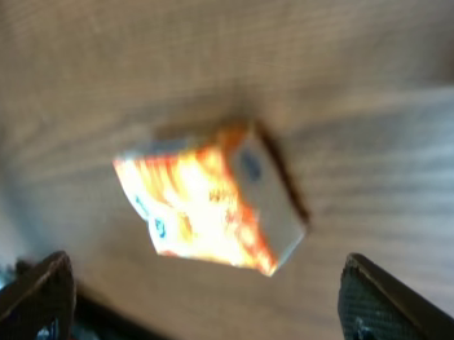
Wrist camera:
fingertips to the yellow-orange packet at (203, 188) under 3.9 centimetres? No.
